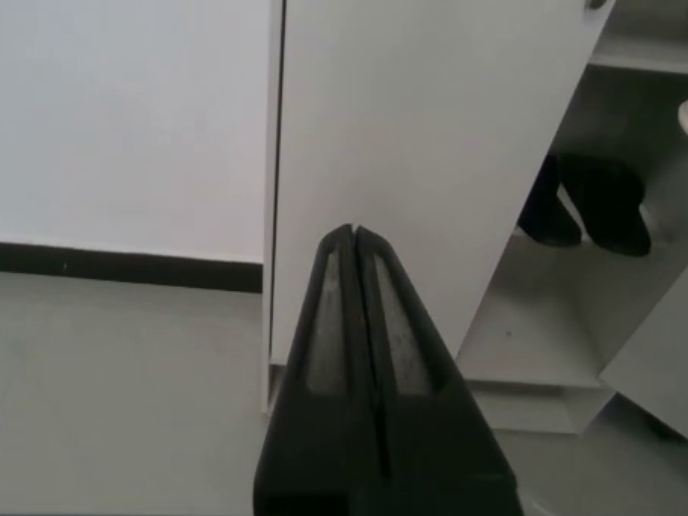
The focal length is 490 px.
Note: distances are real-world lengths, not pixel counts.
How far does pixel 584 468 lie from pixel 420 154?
595 mm

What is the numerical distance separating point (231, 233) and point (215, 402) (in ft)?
0.90

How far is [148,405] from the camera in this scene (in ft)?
2.36

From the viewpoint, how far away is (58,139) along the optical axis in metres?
0.71

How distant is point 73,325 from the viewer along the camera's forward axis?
802 mm

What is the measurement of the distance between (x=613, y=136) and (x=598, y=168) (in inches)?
2.94

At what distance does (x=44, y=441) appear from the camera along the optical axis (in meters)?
0.66

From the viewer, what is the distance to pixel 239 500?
641 millimetres

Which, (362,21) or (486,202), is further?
(486,202)

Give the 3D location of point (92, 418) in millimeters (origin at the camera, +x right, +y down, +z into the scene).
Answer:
(-365, 233, 692)

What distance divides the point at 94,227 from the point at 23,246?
5.55 inches

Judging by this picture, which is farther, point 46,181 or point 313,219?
point 46,181

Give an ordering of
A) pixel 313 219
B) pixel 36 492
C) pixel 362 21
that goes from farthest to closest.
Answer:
pixel 36 492
pixel 313 219
pixel 362 21

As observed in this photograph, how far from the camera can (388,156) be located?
43.7cm

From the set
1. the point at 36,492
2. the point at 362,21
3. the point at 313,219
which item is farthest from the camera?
the point at 36,492

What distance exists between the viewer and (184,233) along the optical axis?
2.699 ft

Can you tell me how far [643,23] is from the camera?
0.57 metres

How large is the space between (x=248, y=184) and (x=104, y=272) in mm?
325

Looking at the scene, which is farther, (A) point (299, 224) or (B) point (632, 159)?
(B) point (632, 159)

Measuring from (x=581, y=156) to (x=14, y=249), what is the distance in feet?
3.04

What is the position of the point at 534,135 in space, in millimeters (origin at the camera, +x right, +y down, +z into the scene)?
(161, -105, 432)

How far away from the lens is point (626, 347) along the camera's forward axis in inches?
25.88

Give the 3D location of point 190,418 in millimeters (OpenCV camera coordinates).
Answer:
(-227, 236, 713)
